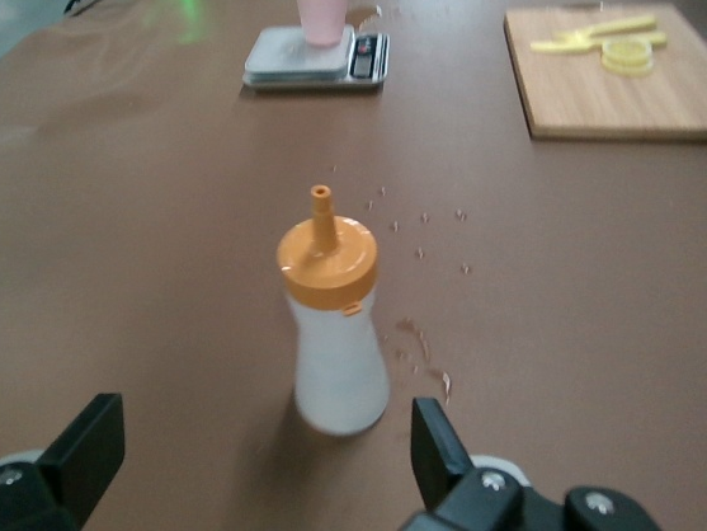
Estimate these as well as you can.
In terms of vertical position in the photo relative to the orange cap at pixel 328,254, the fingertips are further down.
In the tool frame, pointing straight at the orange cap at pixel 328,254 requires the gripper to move up.
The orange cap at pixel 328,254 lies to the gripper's right.
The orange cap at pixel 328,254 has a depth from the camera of 25.4cm.
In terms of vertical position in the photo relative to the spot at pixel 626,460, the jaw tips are further up.
